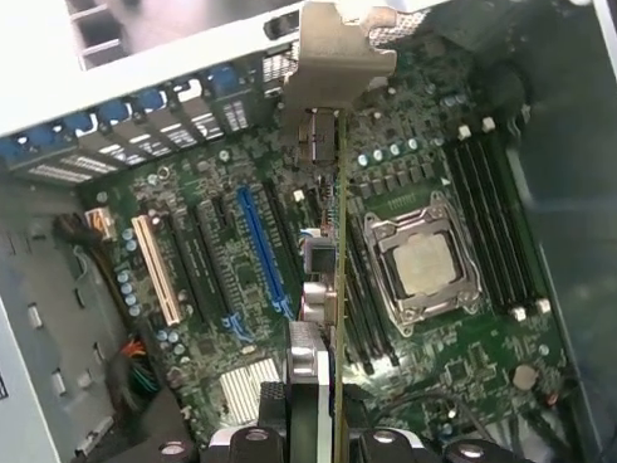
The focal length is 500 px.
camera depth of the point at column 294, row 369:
13.2 centimeters
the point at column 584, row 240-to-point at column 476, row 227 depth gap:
5.9 centimeters
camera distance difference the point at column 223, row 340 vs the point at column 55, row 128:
11.5 centimeters
